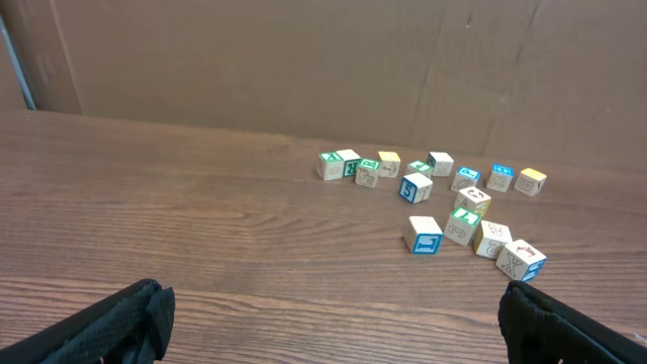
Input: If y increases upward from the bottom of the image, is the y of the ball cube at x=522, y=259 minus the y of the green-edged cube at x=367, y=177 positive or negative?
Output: negative
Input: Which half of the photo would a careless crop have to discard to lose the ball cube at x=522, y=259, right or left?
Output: right
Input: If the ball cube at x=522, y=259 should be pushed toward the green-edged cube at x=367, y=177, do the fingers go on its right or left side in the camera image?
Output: right
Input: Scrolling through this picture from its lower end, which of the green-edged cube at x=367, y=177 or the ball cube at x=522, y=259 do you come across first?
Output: the ball cube
